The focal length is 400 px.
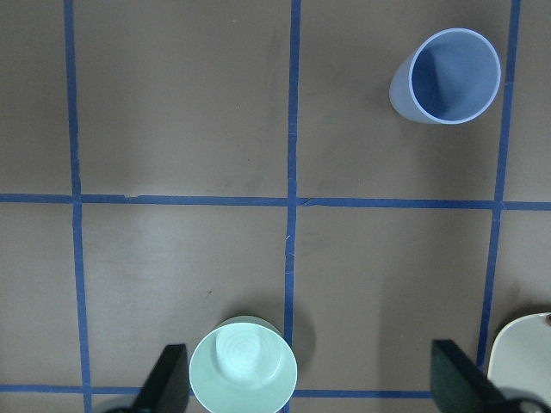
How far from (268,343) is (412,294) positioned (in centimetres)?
18.2

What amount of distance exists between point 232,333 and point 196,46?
329mm

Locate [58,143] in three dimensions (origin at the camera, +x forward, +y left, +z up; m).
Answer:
(0.442, 0.247, 0.068)

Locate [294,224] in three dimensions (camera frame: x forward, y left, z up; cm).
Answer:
(45.9, -1.6, -2.4)

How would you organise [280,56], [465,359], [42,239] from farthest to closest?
[42,239]
[280,56]
[465,359]

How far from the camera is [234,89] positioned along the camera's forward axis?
0.43m

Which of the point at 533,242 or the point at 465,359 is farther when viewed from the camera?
the point at 533,242

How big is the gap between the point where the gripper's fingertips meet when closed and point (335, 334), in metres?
0.34

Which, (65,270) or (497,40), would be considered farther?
(65,270)

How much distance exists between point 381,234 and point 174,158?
25.2 cm

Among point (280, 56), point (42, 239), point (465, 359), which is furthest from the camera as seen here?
point (42, 239)

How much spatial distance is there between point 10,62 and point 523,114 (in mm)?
567

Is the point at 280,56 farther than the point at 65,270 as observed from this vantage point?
No

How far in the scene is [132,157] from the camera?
445 millimetres

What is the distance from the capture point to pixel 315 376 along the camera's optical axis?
488 millimetres

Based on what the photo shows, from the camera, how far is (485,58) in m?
0.34

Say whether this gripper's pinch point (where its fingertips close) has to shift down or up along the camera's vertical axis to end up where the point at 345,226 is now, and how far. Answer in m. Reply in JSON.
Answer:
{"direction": "up", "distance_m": 0.034}

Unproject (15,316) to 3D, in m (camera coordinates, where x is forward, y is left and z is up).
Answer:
(0.473, 0.318, -0.135)

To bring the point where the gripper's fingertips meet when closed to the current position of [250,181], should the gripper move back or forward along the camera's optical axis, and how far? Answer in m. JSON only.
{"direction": "forward", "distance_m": 0.291}

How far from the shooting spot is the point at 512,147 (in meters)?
0.45

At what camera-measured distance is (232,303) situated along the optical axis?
47.2cm

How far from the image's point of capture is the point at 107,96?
0.43 m

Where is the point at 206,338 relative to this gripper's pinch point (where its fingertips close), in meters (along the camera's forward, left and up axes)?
(0.274, 0.092, -0.087)

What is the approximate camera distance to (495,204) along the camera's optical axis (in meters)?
0.46

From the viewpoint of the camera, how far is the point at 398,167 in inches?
17.70

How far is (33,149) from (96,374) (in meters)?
0.28

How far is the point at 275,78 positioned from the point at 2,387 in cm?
50.0
